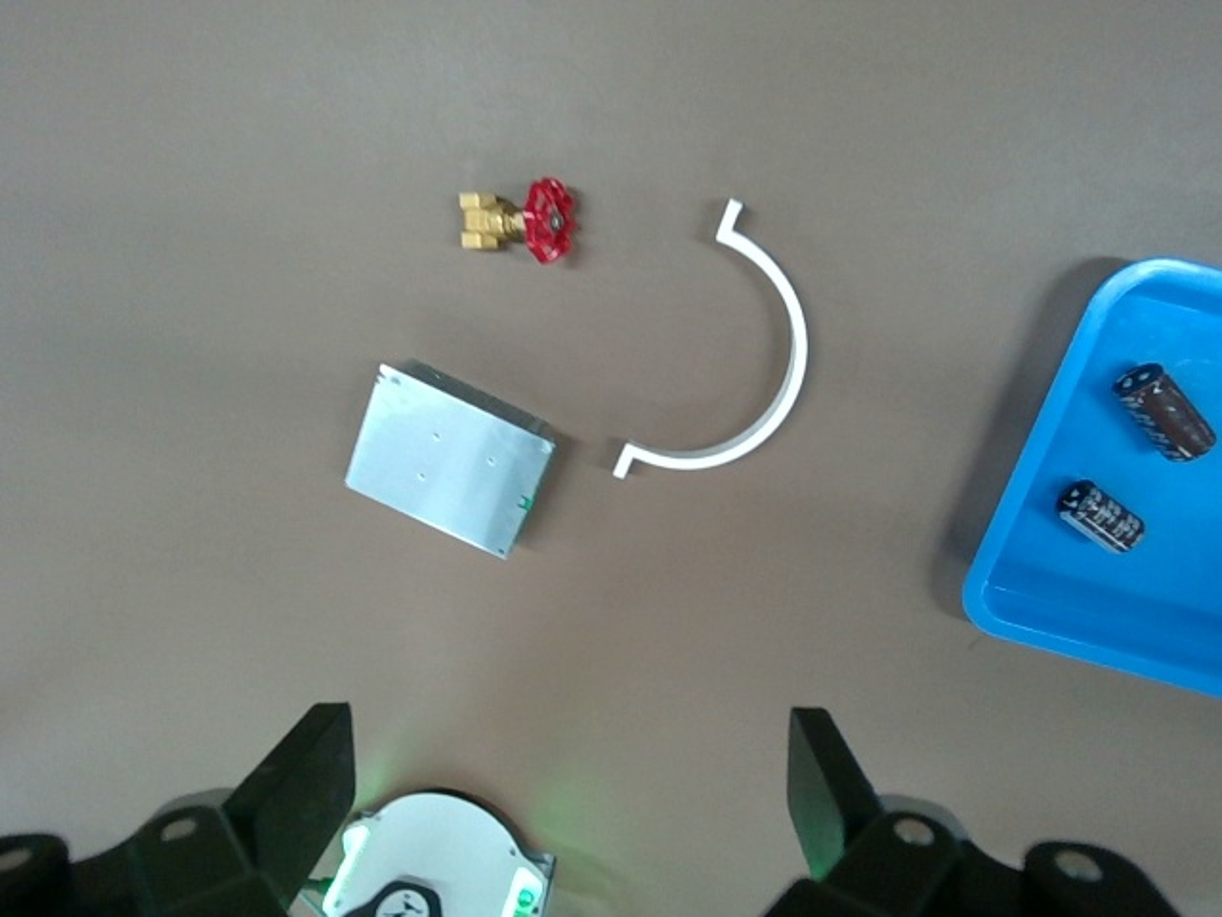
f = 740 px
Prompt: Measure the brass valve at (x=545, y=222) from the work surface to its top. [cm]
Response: 4.8 cm

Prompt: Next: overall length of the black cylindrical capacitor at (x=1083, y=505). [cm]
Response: 5.6 cm

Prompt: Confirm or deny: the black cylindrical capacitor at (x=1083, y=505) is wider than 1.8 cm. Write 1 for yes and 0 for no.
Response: 1

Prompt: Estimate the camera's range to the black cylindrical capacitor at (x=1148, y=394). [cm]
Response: 45.5 cm

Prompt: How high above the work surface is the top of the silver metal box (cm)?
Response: 3.8 cm

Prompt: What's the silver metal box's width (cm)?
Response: 13.1 cm

